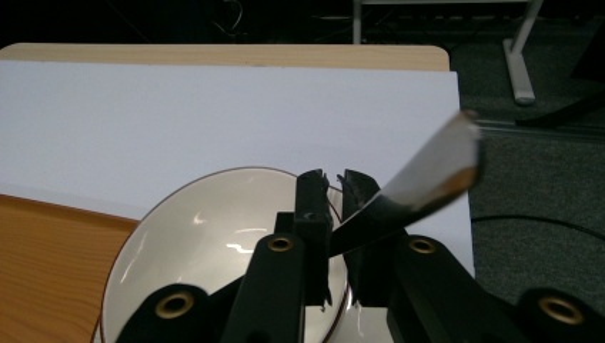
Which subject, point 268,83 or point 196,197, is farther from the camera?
point 268,83

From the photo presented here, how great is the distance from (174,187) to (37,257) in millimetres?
114

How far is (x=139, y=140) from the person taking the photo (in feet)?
1.09

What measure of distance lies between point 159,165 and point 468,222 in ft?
0.91

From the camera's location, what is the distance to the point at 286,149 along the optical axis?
29.4 cm

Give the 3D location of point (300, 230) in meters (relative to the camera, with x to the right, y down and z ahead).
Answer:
(0.000, 0.015, 0.076)

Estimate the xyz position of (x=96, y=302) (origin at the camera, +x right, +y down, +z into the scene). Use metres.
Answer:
(-0.143, 0.091, 0.213)

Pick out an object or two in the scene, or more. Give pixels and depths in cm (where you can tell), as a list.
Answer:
- handle [428, 175]
- bowl [206, 250]: 18.5 cm

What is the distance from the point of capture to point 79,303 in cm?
21.4

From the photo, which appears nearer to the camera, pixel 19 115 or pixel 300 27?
pixel 19 115

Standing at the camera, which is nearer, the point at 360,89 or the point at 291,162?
the point at 291,162

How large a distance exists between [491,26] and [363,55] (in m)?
1.73

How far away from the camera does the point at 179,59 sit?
47.6 centimetres

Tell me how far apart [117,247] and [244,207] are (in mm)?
128

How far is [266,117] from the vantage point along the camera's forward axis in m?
0.33

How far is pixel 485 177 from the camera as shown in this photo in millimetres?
1081

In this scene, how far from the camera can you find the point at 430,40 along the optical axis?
66.20 inches

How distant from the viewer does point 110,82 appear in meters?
0.42
